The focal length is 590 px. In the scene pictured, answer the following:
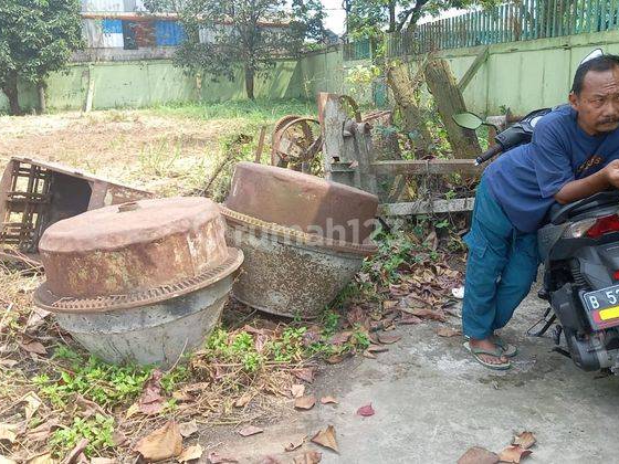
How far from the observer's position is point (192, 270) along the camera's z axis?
302 centimetres

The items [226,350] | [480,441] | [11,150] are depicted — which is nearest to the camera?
[480,441]

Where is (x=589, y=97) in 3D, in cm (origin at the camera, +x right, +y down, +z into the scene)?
(115, -55, 246)

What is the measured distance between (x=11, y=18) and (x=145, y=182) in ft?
48.7

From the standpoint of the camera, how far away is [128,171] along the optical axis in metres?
7.63

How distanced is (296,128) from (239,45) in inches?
709

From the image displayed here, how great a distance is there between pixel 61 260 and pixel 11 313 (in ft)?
4.09

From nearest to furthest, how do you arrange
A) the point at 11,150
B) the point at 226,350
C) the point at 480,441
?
the point at 480,441
the point at 226,350
the point at 11,150

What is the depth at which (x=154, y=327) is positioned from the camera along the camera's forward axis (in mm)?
2935

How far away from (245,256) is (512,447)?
1832 millimetres

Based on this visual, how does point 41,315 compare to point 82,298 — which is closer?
point 82,298

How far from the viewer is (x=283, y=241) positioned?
3.48m

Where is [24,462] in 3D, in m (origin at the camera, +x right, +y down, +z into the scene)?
(-1.23, 1.00, 2.55)

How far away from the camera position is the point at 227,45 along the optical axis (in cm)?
2276

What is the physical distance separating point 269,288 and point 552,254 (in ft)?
5.44

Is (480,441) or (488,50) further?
(488,50)

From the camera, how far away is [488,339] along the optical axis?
10.6ft

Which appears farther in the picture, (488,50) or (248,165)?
(488,50)

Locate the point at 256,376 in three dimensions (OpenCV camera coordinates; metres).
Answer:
(-0.28, 0.75, 3.11)

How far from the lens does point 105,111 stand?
68.9ft

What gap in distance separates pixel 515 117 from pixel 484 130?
4.75m

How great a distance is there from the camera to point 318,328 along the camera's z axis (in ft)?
12.0

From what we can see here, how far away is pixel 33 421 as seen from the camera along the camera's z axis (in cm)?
279
